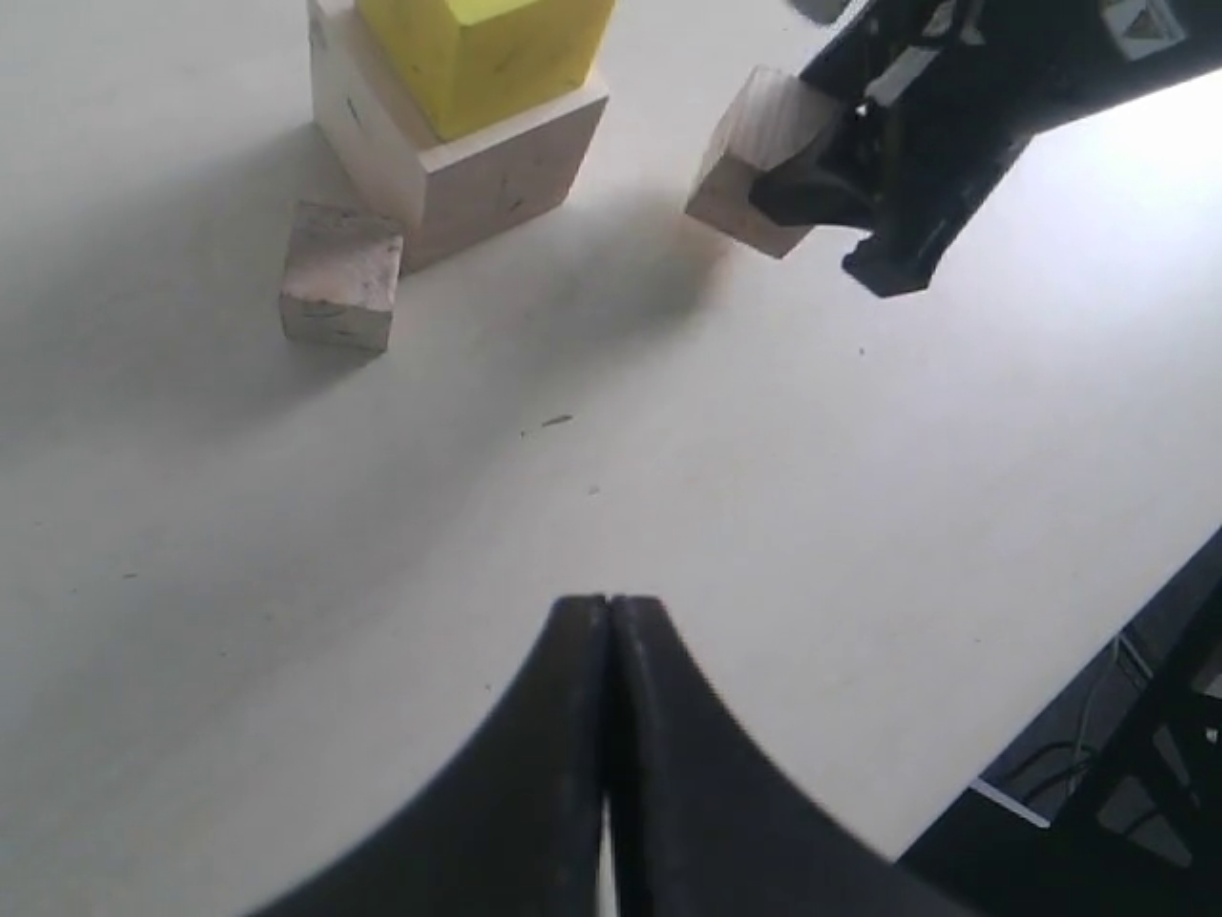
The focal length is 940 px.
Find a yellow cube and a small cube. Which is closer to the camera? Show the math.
Yellow cube: pixel (478, 62), depth ≈ 28.8 cm
Small cube: pixel (346, 253), depth ≈ 34.3 cm
Depths: 28.8 < 34.3
Answer: yellow cube
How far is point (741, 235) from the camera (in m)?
0.397
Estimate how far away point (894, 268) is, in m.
0.322
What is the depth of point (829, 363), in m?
0.428
